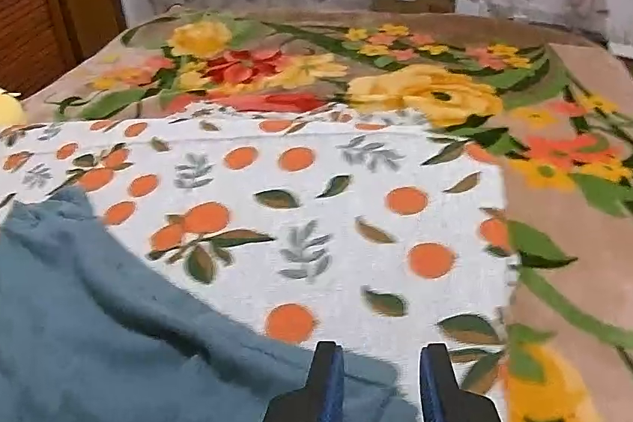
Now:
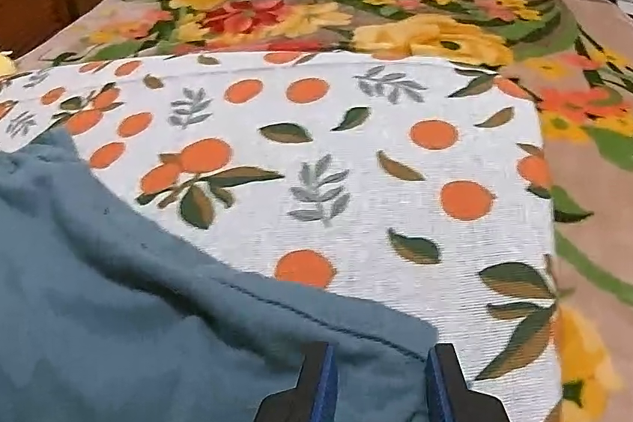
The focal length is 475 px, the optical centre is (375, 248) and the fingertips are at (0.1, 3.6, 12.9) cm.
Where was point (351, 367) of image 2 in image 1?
[347, 382]
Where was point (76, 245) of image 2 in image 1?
[95, 295]
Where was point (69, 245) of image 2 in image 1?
[88, 295]
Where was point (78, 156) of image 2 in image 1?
[94, 213]
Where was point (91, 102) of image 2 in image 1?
[102, 160]
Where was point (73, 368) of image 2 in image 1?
[93, 399]
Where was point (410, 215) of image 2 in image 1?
[382, 274]
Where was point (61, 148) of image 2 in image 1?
[77, 205]
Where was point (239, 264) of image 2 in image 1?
[235, 315]
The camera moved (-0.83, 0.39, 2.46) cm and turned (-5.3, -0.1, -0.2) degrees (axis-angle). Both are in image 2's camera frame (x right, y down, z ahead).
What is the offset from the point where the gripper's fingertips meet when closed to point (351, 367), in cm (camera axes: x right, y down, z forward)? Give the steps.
In image 1: (347, 382)
Lens distortion: too large to triangulate
Depth ≈ 11.8 cm
Right of the camera = (x - centre x) · depth / focal length = (351 - 375) · 11.8 / 475 = -0.6 cm
Down from the camera = (y - centre y) · depth / focal length = (367 - 248) · 11.8 / 475 = 3.0 cm
Offset = (right, down, depth) - fingertips = (-0.6, 3.0, 11.8) - (0.1, 3.6, 12.9) = (-0.7, -0.6, -1.1) cm
Between the fingers? yes
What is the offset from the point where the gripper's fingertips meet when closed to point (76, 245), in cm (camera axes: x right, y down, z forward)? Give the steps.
In image 1: (95, 295)
Lens distortion: large, but it has little effect on this depth
Without the rotation = (95, 295) rotated by (5.3, 0.1, 0.2) degrees = (97, 250)
Disparity in x = 97 - 76 = 21 px
Pixels from centre = 97 - 375 = -278 px
Depth = (focal length · move right - pixels from centre · move ahead) / disparity = (475 · (-0.83) - (-278) · 2.46) / 21 = (-394.25 - (-683.88)) / 21 = 289.63 / 21 = 13.8 cm
Right of the camera ≈ -10.1 cm
Down from the camera ≈ -0.1 cm
Offset = (right, down, depth) - fingertips = (-10.1, -0.1, 13.8) - (0.1, 3.6, 12.9) = (-10.2, -3.7, 0.9) cm
Between the fingers? no
